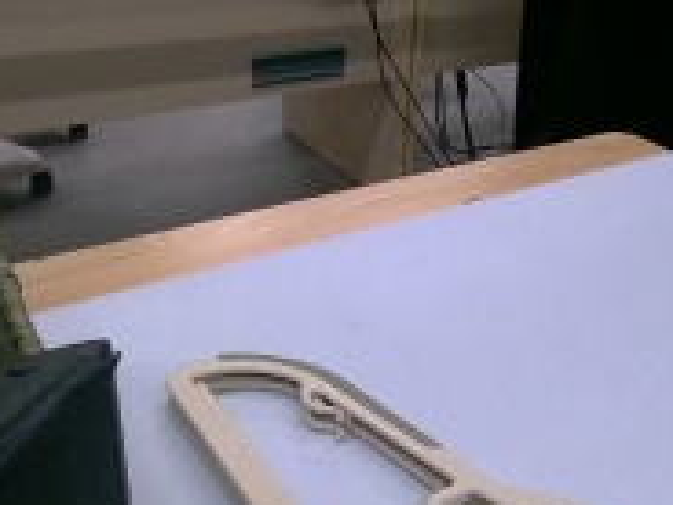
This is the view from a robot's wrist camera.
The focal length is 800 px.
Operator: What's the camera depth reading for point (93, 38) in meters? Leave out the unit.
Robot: 1.45
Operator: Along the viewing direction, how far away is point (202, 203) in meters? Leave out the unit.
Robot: 1.93
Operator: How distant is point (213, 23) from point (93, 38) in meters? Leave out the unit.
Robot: 0.22
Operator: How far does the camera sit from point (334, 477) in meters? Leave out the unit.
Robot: 0.34
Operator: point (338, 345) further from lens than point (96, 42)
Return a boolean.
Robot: false
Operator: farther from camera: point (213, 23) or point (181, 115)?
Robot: point (181, 115)
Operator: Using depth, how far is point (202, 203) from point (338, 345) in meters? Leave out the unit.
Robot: 1.54
